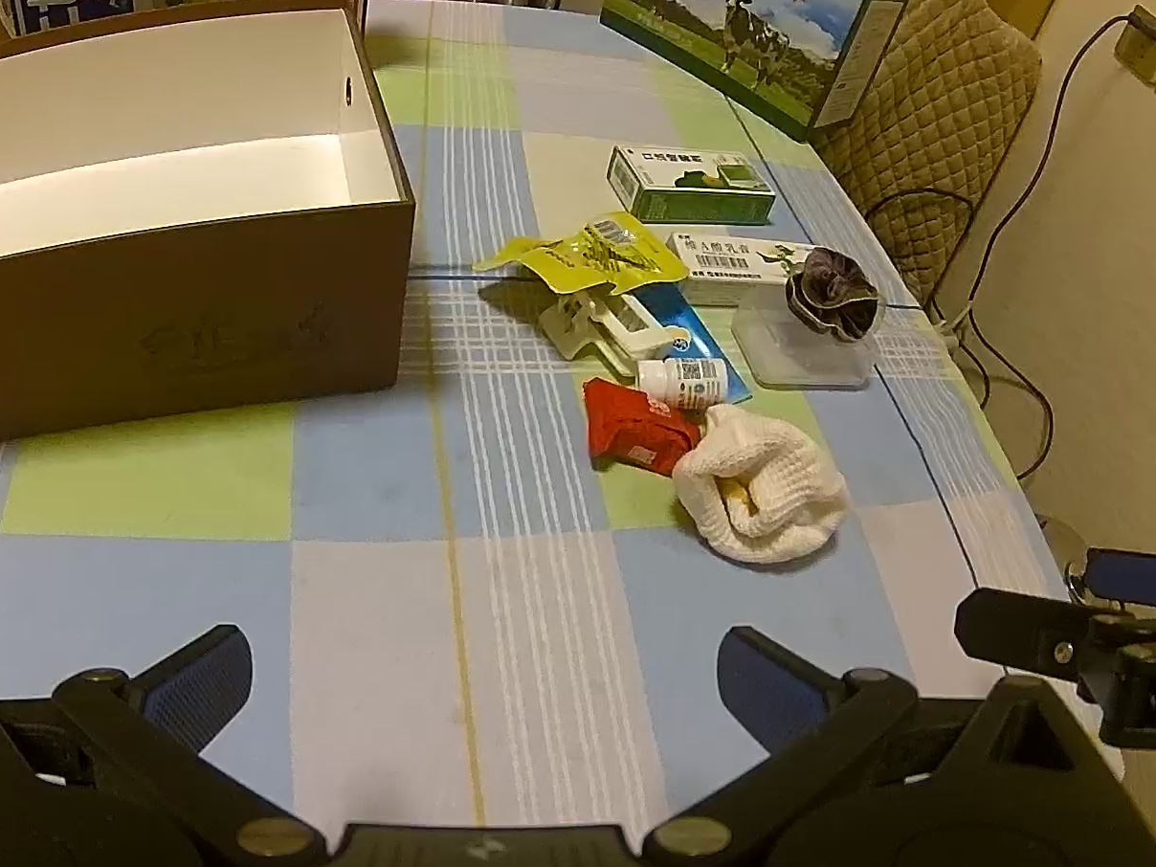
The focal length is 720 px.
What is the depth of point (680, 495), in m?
0.320
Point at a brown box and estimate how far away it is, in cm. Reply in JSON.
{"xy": [148, 211], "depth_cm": 41.7}
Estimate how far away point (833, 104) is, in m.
0.579
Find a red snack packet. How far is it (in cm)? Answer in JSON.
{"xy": [633, 428], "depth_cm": 34.2}
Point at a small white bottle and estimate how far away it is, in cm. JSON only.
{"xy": [680, 380], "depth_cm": 36.2}
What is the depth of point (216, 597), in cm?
28.8
